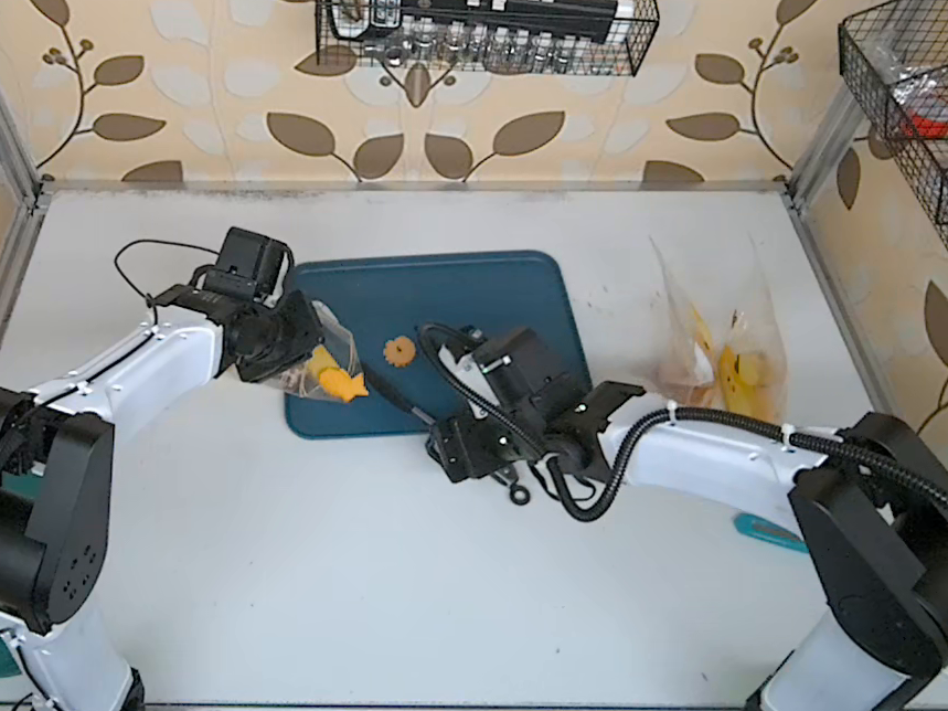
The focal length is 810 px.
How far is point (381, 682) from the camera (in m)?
0.802
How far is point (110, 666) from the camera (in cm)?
63.3
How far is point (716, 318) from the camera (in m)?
1.004
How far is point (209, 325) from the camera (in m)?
0.655
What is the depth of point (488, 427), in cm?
81.1
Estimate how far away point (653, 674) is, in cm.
80.7
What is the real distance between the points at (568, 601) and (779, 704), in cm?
24.9
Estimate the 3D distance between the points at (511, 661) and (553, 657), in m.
0.045
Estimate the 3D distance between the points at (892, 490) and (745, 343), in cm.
50.6
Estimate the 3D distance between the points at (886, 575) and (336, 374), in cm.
63.1
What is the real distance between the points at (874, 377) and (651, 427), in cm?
64.7
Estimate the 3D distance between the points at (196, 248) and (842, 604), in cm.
62.9
